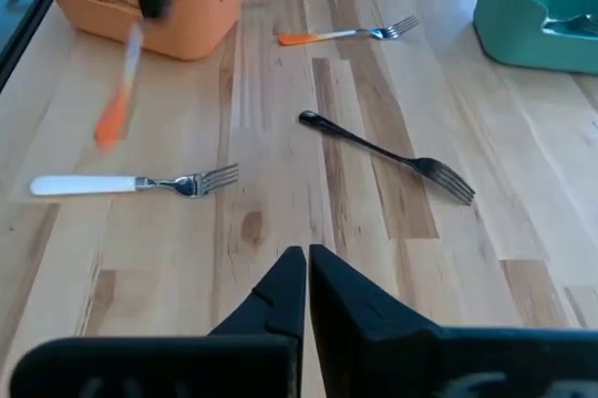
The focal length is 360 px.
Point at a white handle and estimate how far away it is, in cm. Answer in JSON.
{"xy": [47, 184], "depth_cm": 29.2}
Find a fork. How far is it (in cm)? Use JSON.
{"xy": [431, 167], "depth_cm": 32.0}
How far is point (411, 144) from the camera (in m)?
0.35
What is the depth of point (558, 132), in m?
0.37
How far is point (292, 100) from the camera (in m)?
0.37
